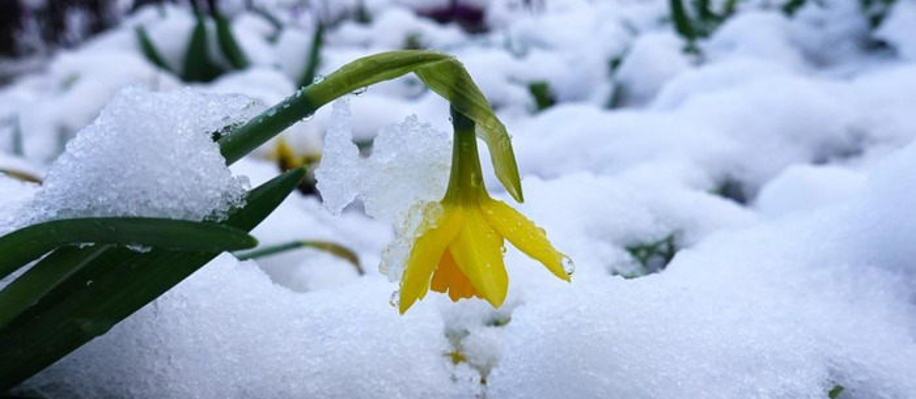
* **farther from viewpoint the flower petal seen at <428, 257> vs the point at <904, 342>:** point at <904, 342>
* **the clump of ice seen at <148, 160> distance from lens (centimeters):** 25.7
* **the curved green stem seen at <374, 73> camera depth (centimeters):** 24.9
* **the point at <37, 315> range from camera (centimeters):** 25.0
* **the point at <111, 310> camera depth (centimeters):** 24.8
